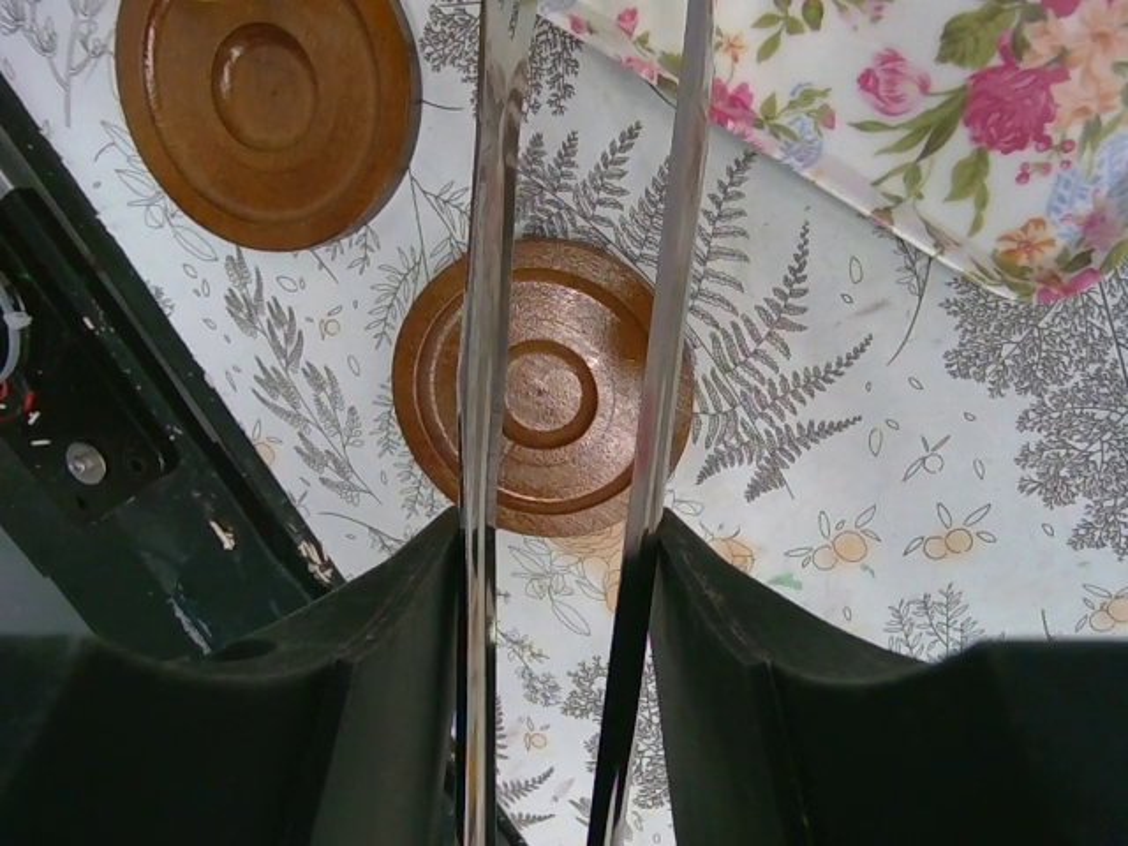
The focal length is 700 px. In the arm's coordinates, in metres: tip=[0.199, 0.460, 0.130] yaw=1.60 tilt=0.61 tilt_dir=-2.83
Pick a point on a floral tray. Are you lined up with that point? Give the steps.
Floral tray: pixel (961, 122)
Going straight down, the gripper lands at: (619, 405)
Error right in the picture ≈ 0.100 m
Error up in the picture ≈ 0.090 m
Picture right, in the arm's axes = (cos(yaw), sin(yaw)) = (cos(1.60), sin(1.60)) = (-0.029, 1.000)
Picture up, in the arm's axes = (-sin(yaw), cos(yaw)) = (-1.000, -0.029)
Move = error right * picture right + error up * picture up = 0.100 * (-0.029, 1.000) + 0.090 * (-1.000, -0.029) = (-0.093, 0.097) m
New position = tip + move = (0.199, 0.460) + (-0.093, 0.097) = (0.106, 0.557) m
Length of the move = sqrt((-0.093)^2 + 0.097^2) = 0.134 m
Lined up (within 0.02 m)? 0.134 >= 0.02, so no
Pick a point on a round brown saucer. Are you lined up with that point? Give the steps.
Round brown saucer: pixel (272, 110)
Going straight down, the gripper lands at: (619, 405)
Error right in the picture ≈ -0.122 m
Error up in the picture ≈ 0.101 m
Picture right, in the arm's axes = (cos(yaw), sin(yaw)) = (cos(1.60), sin(1.60)) = (-0.029, 1.000)
Picture up, in the arm's axes = (-sin(yaw), cos(yaw)) = (-1.000, -0.029)
Move = error right * picture right + error up * picture up = -0.122 * (-0.029, 1.000) + 0.101 * (-1.000, -0.029) = (-0.097, -0.125) m
New position = tip + move = (0.199, 0.460) + (-0.097, -0.125) = (0.102, 0.335) m
Length of the move = sqrt((-0.097)^2 + (-0.125)^2) = 0.158 m
Lined up (within 0.02 m)? 0.158 >= 0.02, so no
